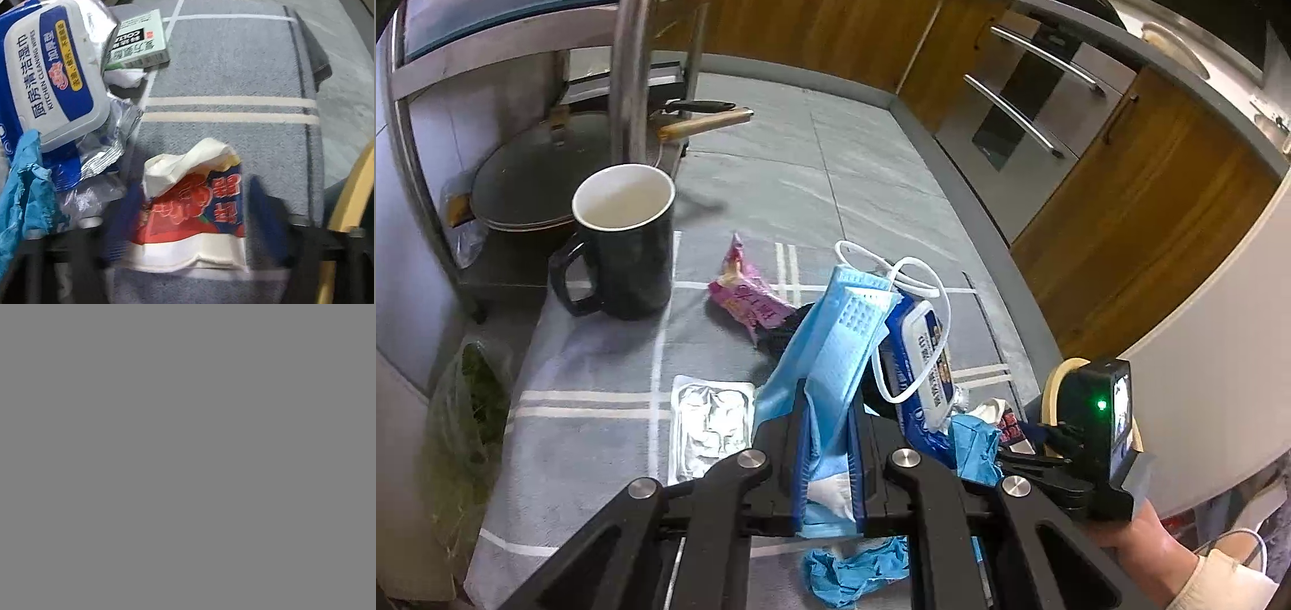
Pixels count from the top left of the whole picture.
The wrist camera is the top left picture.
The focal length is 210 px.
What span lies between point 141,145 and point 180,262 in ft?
0.290

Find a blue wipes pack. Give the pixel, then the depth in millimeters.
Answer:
(52, 69), 95 millimeters

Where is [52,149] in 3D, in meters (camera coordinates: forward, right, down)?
(0.102, -0.079, 0.000)

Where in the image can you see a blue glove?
(15, 200)

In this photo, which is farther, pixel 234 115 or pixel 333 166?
pixel 333 166

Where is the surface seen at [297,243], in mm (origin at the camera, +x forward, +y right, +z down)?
(64, 41, 36)

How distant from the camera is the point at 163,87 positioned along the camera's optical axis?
6.65 inches

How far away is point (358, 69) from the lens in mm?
389

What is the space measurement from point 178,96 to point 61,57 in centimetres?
9.6

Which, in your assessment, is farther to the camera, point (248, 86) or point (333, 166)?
point (333, 166)

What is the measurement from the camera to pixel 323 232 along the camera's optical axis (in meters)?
0.068

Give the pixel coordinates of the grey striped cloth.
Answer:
(228, 59)

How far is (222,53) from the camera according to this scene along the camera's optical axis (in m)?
0.170

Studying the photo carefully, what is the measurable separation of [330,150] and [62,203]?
44.1cm

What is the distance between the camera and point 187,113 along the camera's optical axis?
0.156 meters

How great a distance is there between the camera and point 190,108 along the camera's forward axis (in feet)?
0.516

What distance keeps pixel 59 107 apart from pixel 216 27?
0.170 meters

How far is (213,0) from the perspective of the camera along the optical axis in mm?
203

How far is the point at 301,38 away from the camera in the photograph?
0.538 ft

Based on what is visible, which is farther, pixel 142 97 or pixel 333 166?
pixel 333 166
